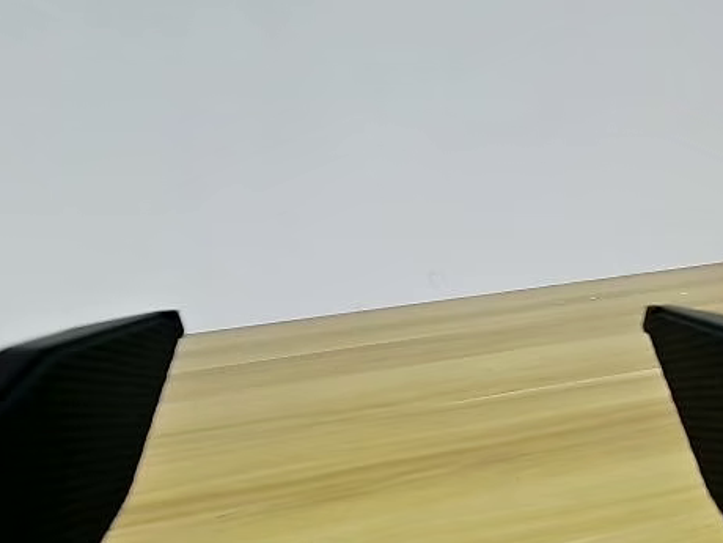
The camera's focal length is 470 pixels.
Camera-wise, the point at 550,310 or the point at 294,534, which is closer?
point at 294,534

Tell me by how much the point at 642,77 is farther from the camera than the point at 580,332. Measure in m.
0.163

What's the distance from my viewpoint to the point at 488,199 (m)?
0.727

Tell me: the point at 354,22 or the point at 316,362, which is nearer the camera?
point at 316,362

